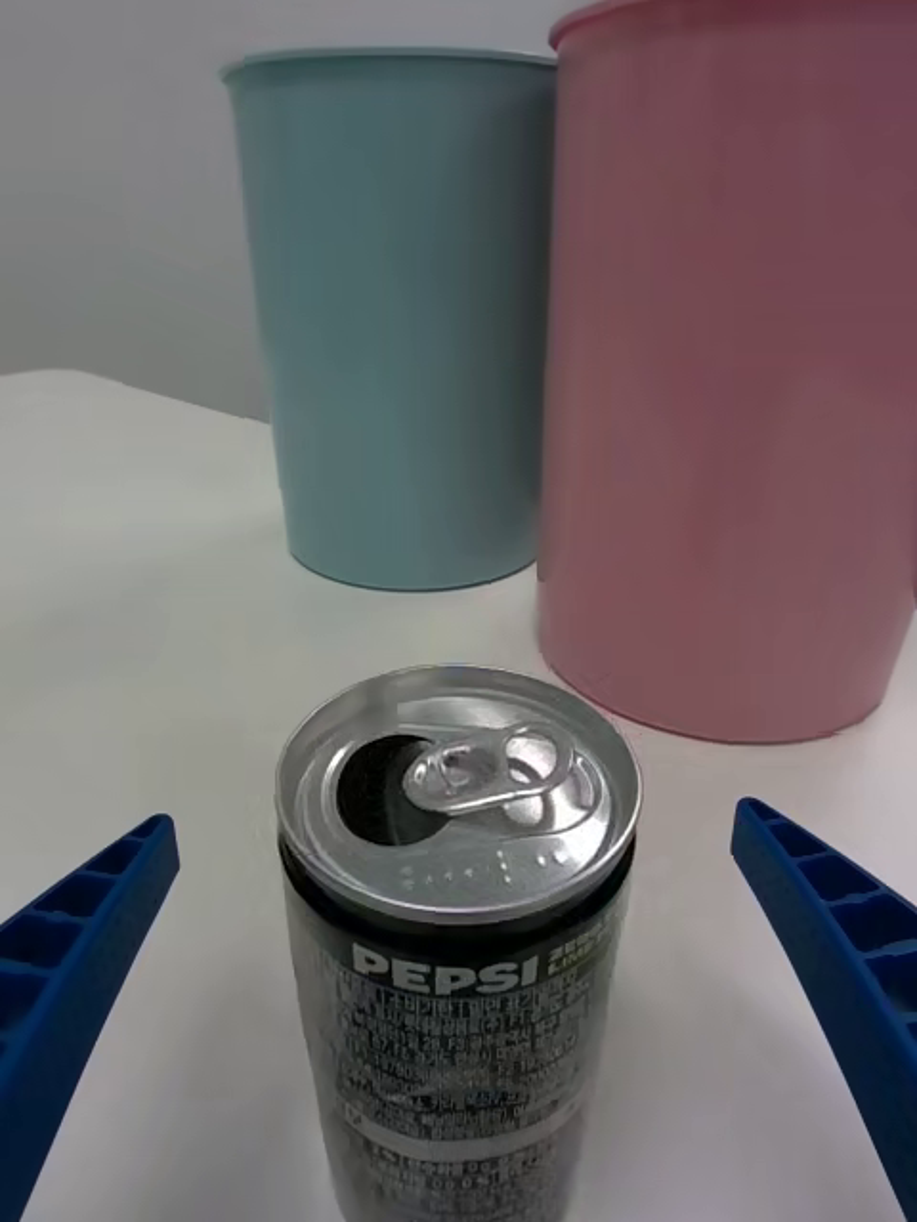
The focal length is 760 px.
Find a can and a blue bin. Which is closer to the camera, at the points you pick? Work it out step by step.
Can: pixel (461, 917), depth ~ 8.9 cm
Blue bin: pixel (402, 308), depth ~ 30.8 cm
Comparison: 8.9 < 30.8
Answer: can
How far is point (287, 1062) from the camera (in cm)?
17.2
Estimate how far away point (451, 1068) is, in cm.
10.3
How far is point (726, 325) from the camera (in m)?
0.21
